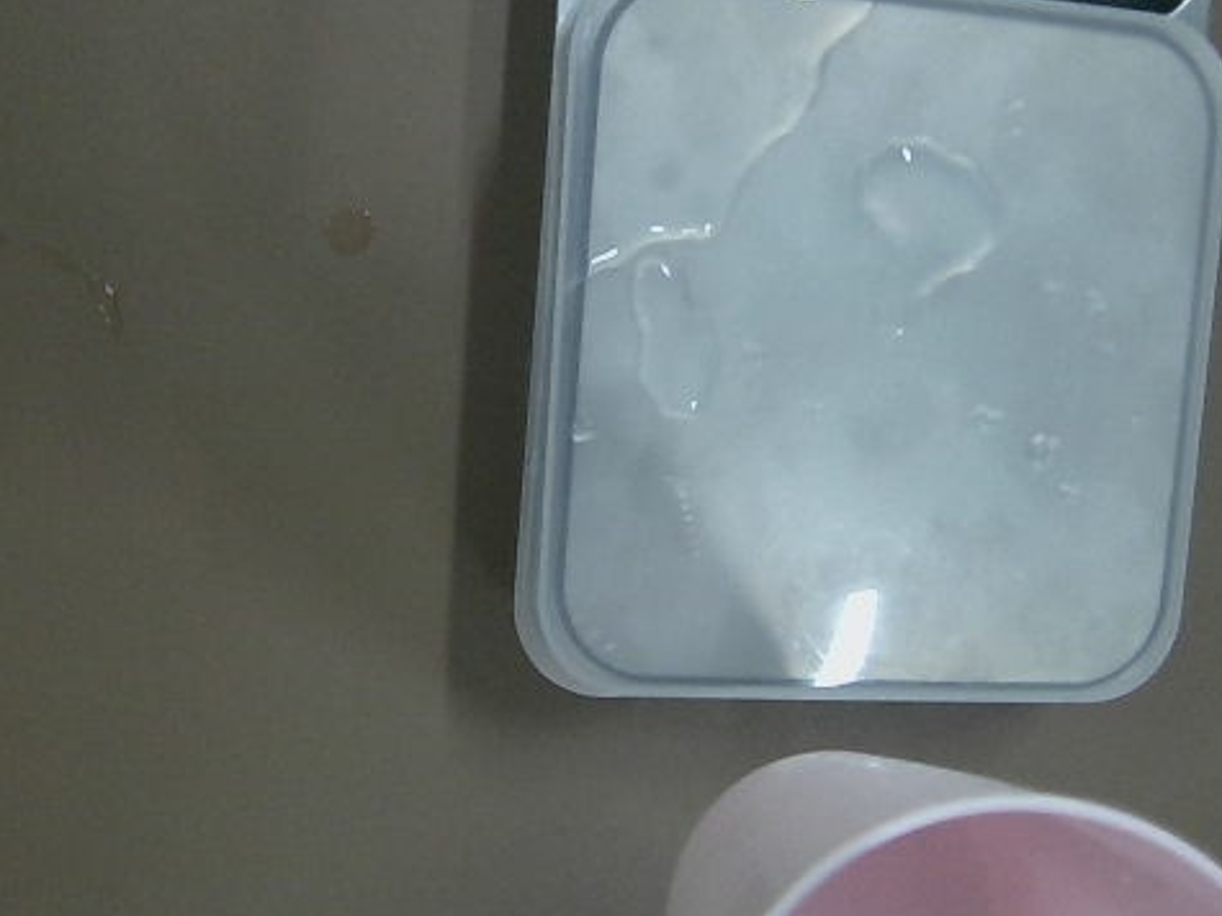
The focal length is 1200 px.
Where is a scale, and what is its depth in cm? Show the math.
Position in the image: (891, 101)
Endpoints: (545, 218), (1215, 267)
Size in the image = sqrt((1215 - 545)**2 + (267 - 218)**2) = 672 px
Physical size ~ 14.5 cm
Distance = focal length * physical size / size in the image = 1200 * 14.5 / 672 = 25.9 cm
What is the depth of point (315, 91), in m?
0.255
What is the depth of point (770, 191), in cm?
23.7
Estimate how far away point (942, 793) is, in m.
0.200
